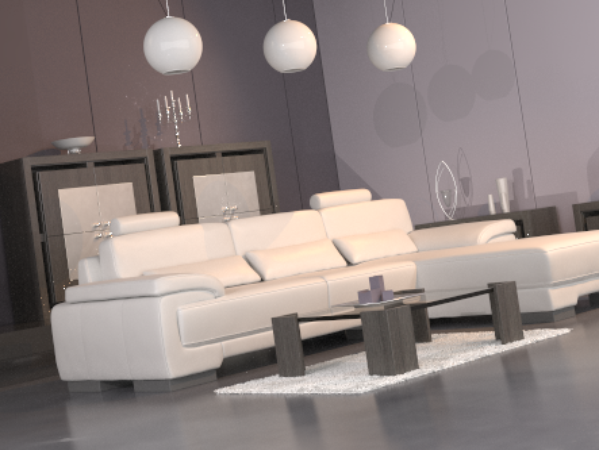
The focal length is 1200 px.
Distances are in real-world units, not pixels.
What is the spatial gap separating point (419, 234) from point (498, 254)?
1.32 m

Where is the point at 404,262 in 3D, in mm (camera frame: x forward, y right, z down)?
(6717, 590, 210)

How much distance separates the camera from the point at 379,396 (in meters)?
4.50

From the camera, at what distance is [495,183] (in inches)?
365

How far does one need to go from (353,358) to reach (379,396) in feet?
3.90

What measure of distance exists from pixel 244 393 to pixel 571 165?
4429 mm

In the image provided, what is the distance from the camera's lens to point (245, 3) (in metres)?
9.91

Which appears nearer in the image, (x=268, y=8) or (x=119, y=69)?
(x=119, y=69)

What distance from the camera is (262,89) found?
995 centimetres

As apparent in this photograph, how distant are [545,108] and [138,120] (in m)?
3.05

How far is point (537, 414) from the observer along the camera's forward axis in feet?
12.1

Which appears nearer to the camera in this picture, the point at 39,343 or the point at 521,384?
the point at 521,384

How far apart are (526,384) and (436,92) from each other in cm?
556

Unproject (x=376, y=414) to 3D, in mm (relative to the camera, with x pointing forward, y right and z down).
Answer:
(4114, 263, 643)

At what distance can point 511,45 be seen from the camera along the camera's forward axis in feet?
29.7

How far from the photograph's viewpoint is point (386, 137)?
32.9 feet

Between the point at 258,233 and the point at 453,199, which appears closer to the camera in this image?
the point at 258,233

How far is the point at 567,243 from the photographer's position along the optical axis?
6.26 metres

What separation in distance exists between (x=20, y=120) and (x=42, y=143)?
0.23m

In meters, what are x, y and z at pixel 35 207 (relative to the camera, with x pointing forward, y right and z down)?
(7.89, -1.74, -0.12)

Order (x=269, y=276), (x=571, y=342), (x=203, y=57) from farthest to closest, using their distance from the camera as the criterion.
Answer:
(x=203, y=57) > (x=269, y=276) > (x=571, y=342)

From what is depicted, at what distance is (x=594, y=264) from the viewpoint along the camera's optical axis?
6.40 metres

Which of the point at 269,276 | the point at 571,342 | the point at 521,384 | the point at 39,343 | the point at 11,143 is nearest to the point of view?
the point at 521,384
